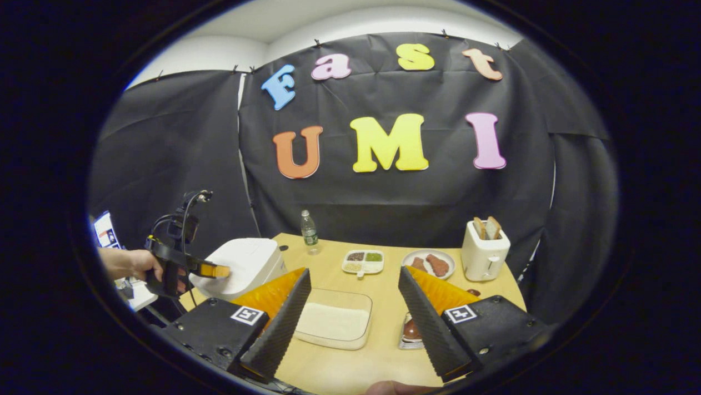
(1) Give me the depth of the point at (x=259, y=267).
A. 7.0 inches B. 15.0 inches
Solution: B
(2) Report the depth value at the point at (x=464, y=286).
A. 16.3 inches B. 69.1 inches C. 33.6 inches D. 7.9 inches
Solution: A
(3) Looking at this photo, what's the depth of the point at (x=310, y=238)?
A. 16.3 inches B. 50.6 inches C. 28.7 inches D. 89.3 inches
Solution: C
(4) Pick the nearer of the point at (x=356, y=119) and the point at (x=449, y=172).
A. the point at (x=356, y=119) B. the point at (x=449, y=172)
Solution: B
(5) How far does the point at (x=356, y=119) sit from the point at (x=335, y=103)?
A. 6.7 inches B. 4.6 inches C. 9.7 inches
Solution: A
